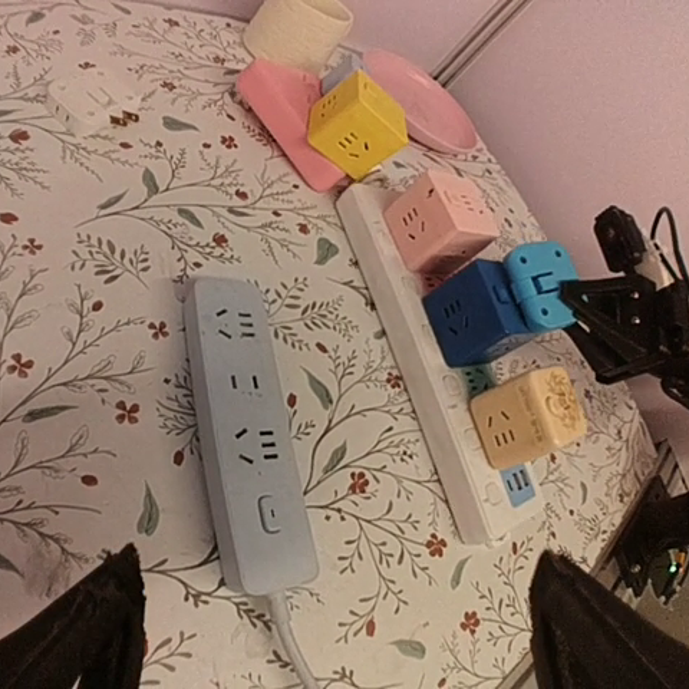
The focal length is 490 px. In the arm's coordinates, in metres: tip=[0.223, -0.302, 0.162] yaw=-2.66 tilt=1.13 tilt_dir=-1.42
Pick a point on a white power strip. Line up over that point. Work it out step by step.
White power strip: at (491, 501)
Going straight down, the gripper lands at: (156, 596)
Gap right in the picture ≈ 0.213 m
Gap up in the picture ≈ 0.071 m
Picture right, in the arm's axes = (cos(yaw), sin(yaw)) = (cos(-2.66), sin(-2.66)) = (-0.886, -0.463)
Picture up, in the arm's axes = (-sin(yaw), cos(yaw)) = (0.463, -0.886)
Move = gap right × picture right + gap up × picture up = 0.213 × (-0.886, -0.463) + 0.071 × (0.463, -0.886) = (-0.156, -0.162) m
Target = tip + move = (0.223, -0.302) + (-0.156, -0.162) = (0.067, -0.464) m
Length of the move = √((-0.156)² + (-0.162)²) = 0.225 m
Already lined up (within 0.02 m)? 0.225 ≥ 0.02, so no
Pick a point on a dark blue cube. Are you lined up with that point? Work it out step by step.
Dark blue cube: at (472, 312)
Going straight down, the gripper lands at: (156, 596)
Gap right in the picture ≈ 0.168 m
Gap up in the picture ≈ 0.190 m
Picture right, in the arm's axes = (cos(yaw), sin(yaw)) = (cos(-2.66), sin(-2.66)) = (-0.886, -0.463)
Picture up, in the arm's axes = (-sin(yaw), cos(yaw)) = (0.463, -0.886)
Move = gap right × picture right + gap up × picture up = 0.168 × (-0.886, -0.463) + 0.190 × (0.463, -0.886) = (-0.061, -0.246) m
Target = tip + move = (0.223, -0.302) + (-0.061, -0.246) = (0.162, -0.548) m
Length of the move = √((-0.061)² + (-0.246)²) = 0.253 m
Lined up (within 0.02 m)? 0.253 ≥ 0.02, so no
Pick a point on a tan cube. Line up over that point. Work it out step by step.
Tan cube: at (530, 415)
Going straight down, the gripper lands at: (156, 596)
Gap right in the picture ≈ 0.203 m
Gap up in the picture ≈ 0.116 m
Picture right, in the arm's axes = (cos(yaw), sin(yaw)) = (cos(-2.66), sin(-2.66)) = (-0.886, -0.463)
Picture up, in the arm's axes = (-sin(yaw), cos(yaw)) = (0.463, -0.886)
Move = gap right × picture right + gap up × picture up = 0.203 × (-0.886, -0.463) + 0.116 × (0.463, -0.886) = (-0.126, -0.197) m
Target = tip + move = (0.223, -0.302) + (-0.126, -0.197) = (0.097, -0.499) m
Length of the move = √((-0.126)² + (-0.197)²) = 0.234 m
Already lined up (within 0.02 m)? 0.234 ≥ 0.02, so no
